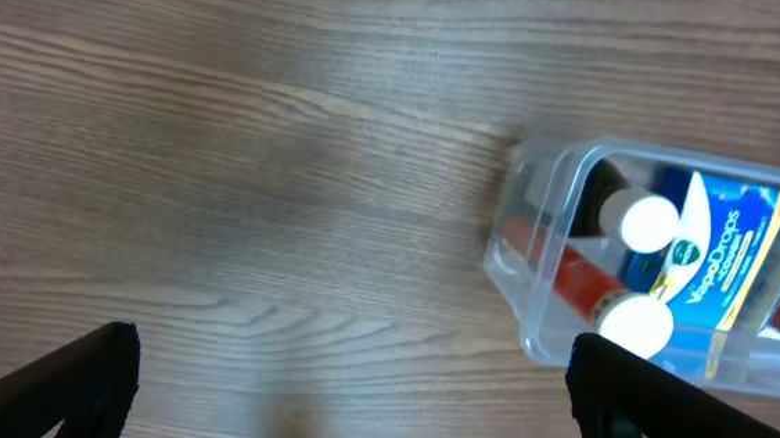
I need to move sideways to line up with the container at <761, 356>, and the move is 313 mm right.
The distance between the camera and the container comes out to 342 mm.
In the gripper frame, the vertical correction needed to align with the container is 193 mm down.
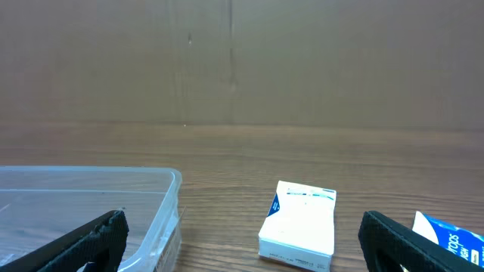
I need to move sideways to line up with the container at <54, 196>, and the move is 249 mm left.
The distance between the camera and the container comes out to 326 mm.
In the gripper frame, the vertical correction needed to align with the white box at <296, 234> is 144 mm down.
